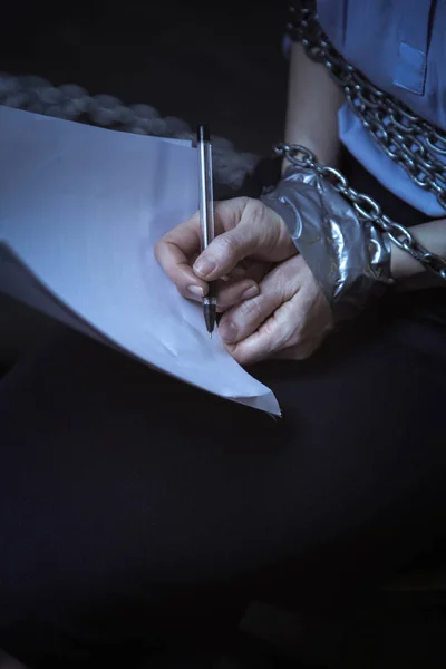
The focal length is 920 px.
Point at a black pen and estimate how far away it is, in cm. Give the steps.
Location: (205, 214)
Opposite edges: (203, 125), (210, 335)
Apparent size = √((210 - 203)² + (335 - 125)²) = 210 px
Real size ≈ 13.8 cm
Depth = focal length × real size / apparent size = 920 × 13.8 / 210 = 60.5 cm
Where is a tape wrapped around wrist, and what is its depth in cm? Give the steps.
Location: (332, 241)
Opposite edges: (285, 172), (371, 298)
Apparent size = √((371 - 285)² + (298 - 172)²) = 153 px
Real size ≈ 10.8 cm
Depth = focal length × real size / apparent size = 920 × 10.8 / 153 = 64.9 cm
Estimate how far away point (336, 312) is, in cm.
66.0
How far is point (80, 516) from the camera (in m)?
0.556
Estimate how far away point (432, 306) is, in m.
0.693
